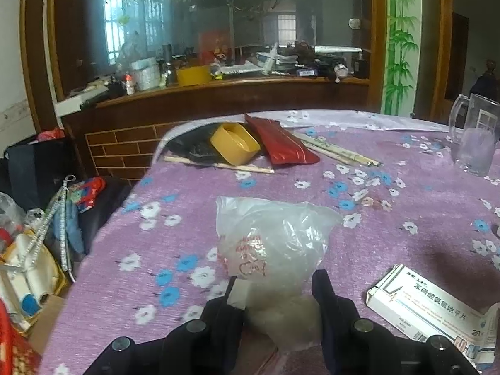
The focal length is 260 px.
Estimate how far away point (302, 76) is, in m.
0.671
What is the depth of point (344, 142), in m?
0.466
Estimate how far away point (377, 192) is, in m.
0.326
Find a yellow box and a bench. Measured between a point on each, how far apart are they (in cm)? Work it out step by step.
Yellow box: pixel (237, 144), depth ~ 35.7 cm
Bench: pixel (407, 192), depth ~ 32.9 cm
Difference across the image ~ 25.1 cm
Depth difference = 35.7 - 32.9 = 2.8 cm
Distance = sqrt(difference across the image**2 + depth difference**2) = sqrt(25.1**2 + 2.8**2) = 25.3 cm
